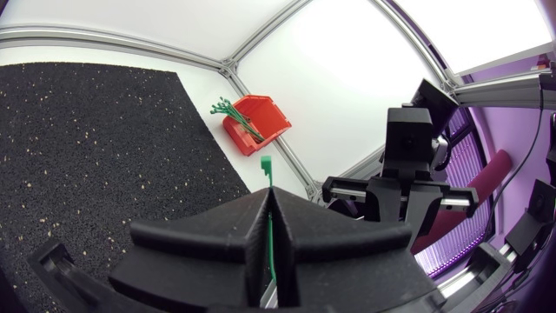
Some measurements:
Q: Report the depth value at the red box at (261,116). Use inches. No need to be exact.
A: Its depth is about 29 inches.
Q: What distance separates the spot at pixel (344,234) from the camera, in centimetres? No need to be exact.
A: Roughly 4 centimetres.
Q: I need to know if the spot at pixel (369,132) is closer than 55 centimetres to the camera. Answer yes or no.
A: No.
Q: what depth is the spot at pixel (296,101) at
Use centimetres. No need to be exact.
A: I'd estimate 81 centimetres.
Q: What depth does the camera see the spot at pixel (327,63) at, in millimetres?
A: Roughly 737 millimetres.
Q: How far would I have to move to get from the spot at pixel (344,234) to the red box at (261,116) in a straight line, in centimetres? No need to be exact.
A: Just about 72 centimetres.
